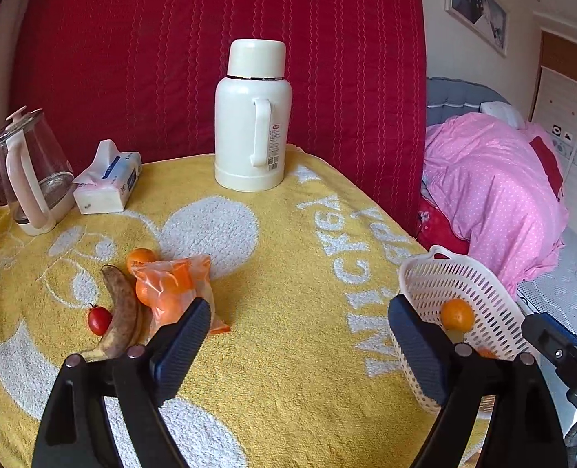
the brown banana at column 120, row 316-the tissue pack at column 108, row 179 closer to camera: The brown banana.
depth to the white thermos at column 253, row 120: 325 mm.
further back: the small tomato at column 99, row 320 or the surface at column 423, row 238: The surface at column 423, row 238.
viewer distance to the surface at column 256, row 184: 403 mm.
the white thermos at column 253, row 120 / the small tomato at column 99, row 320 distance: 312 mm.
